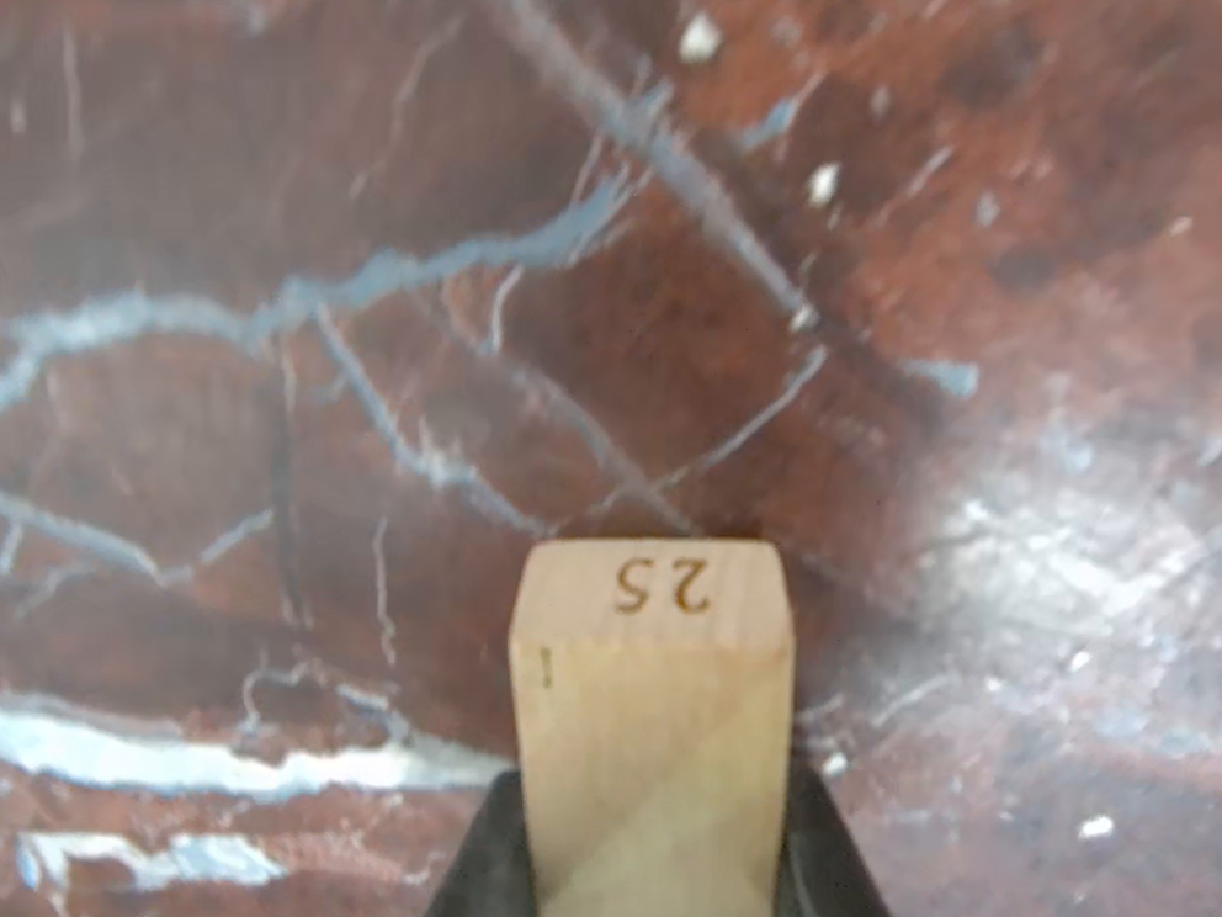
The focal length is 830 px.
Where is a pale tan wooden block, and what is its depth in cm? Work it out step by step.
Location: (652, 637)
Edge pixels: (526, 813), (782, 813)
Apparent size = 782 - 526 = 256 px
True size ≈ 2.4 cm
Distance from the camera = focal length · true size / apparent size = 830 · 2.4 / 256 = 7.8 cm
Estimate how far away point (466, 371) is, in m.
0.08
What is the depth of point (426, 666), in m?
0.10
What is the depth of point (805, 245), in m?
0.07
